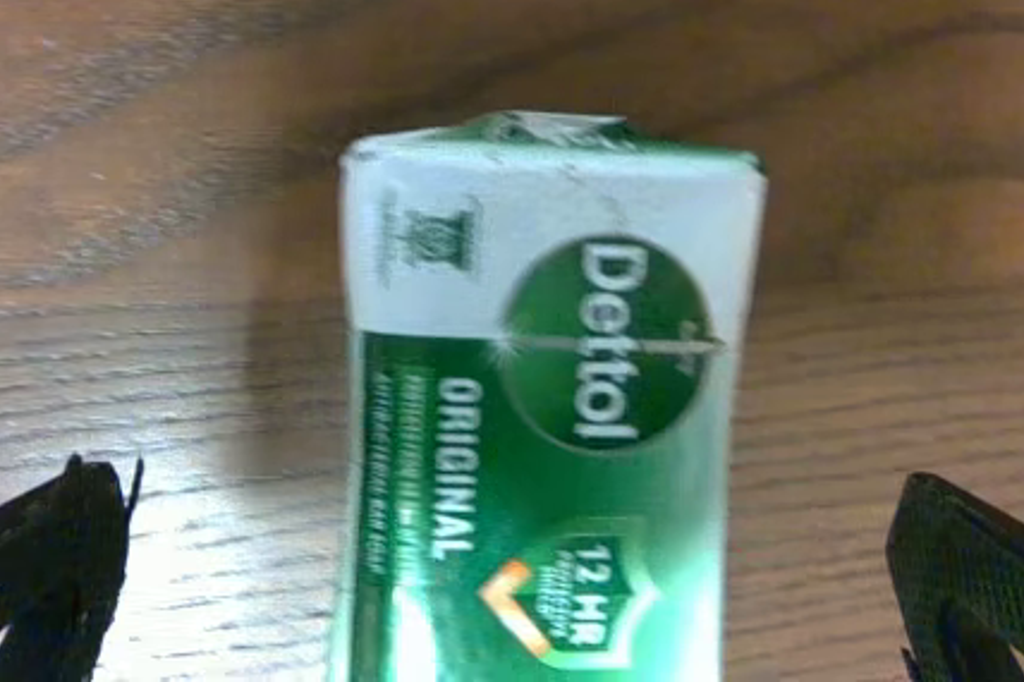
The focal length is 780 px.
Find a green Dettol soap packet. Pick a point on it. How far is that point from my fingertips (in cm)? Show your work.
Where the fingertips would meet: pixel (503, 533), depth ≈ 9.5 cm
Green Dettol soap packet: pixel (549, 417), depth ≈ 9.6 cm
Forward = object depth − fingertip depth = 9.6 − 9.5 = 0.1 cm
Right of the fingertips ≈ 0.6 cm
Down from the fingertips ≈ -1.4 cm
Straight-line distance = √(forward² + right² + down²) = √(0.1² + 0.6² + (-1.4)²) = 1.5 cm
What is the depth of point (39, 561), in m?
0.078
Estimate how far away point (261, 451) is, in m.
0.125
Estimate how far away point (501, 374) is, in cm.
9.5
